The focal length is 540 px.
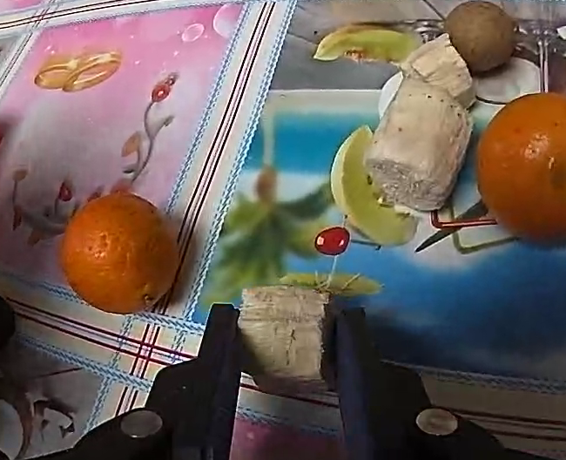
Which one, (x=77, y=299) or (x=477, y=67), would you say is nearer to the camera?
(x=477, y=67)

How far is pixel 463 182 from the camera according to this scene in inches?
5.58

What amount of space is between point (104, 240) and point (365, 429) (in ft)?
0.28

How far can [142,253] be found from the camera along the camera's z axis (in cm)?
13.6

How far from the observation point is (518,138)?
4.35 inches

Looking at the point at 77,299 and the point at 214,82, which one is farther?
the point at 214,82

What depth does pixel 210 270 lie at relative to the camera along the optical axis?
156mm

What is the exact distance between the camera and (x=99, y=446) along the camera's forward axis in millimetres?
76

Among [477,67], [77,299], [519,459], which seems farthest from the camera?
[77,299]

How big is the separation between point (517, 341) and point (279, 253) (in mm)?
69

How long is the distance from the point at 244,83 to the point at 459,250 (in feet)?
0.32

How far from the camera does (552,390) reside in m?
0.11

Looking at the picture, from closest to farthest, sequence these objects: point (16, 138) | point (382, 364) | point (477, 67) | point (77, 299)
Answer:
1. point (382, 364)
2. point (477, 67)
3. point (77, 299)
4. point (16, 138)

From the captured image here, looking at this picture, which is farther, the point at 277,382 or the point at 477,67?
the point at 477,67

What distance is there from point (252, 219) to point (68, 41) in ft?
0.50

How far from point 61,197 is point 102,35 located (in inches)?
3.45

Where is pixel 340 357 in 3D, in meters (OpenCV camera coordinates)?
(0.012, 0.027, 0.111)

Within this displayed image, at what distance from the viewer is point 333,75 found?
6.83 inches

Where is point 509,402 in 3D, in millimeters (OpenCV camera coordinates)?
(53, 42, 115)

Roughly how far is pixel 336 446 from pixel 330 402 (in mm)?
11

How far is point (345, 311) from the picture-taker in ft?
0.39

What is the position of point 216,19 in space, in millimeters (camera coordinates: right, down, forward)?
(-27, -85, 206)

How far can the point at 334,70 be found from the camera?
17.4cm
